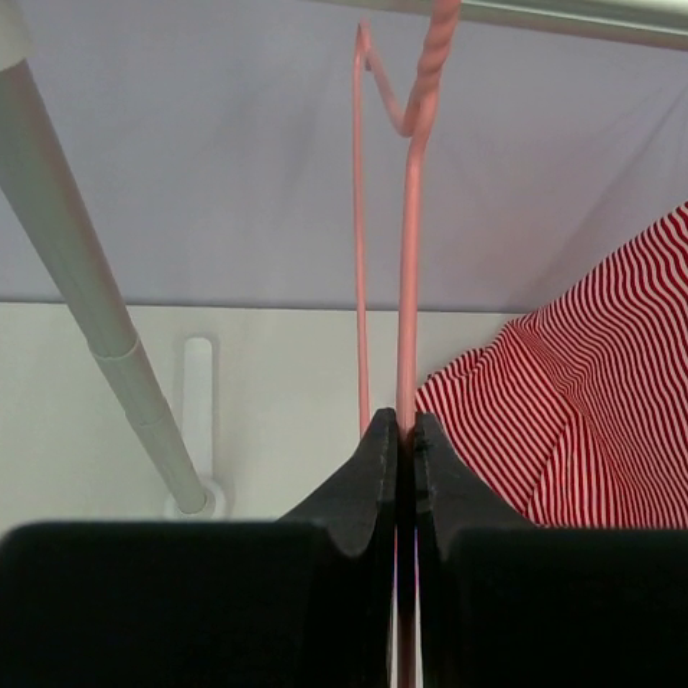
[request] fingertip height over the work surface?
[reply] 44.4 centimetres.
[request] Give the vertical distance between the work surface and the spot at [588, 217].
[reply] 17.7 centimetres.
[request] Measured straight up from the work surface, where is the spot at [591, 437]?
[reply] 2.9 centimetres.
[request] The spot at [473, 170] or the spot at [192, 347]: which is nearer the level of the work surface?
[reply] The spot at [192, 347].
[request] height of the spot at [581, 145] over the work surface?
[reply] 27.1 centimetres.
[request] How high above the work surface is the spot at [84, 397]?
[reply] 0.0 centimetres.
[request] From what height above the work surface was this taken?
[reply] 58.1 centimetres.
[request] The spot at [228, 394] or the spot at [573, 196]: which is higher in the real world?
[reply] The spot at [573, 196].
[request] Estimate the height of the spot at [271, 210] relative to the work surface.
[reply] 16.8 centimetres.
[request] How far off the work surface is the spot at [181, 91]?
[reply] 29.3 centimetres.
